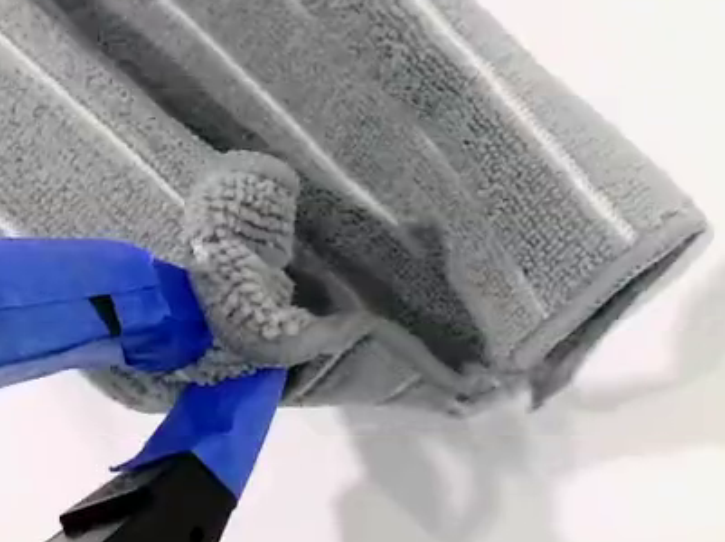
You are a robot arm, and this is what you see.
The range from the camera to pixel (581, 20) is 18.1 centimeters.
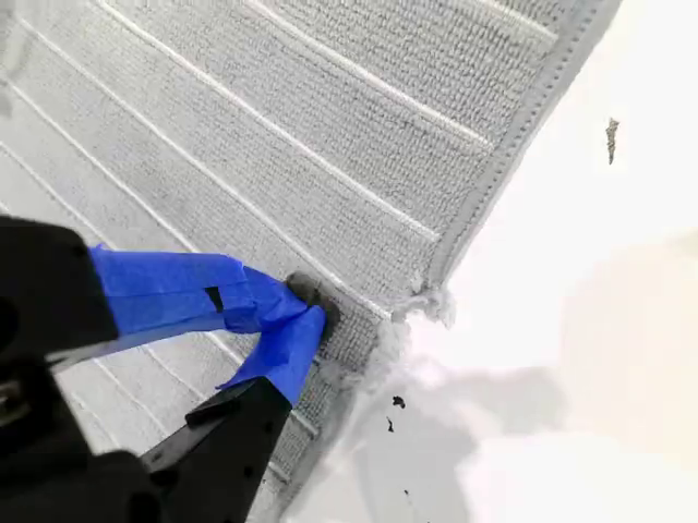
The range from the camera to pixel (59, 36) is 19.5 centimeters.
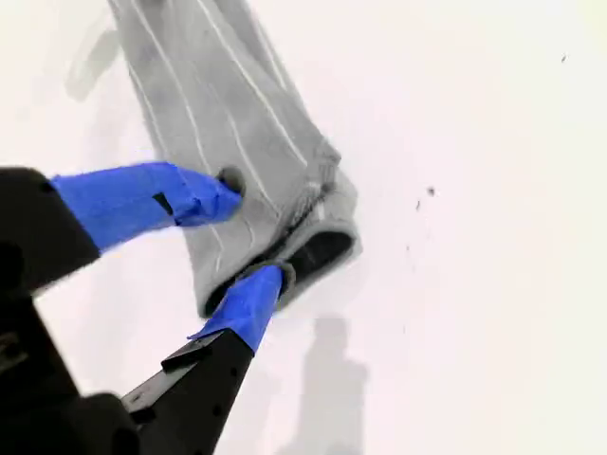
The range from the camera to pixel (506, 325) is 17.0 centimeters.
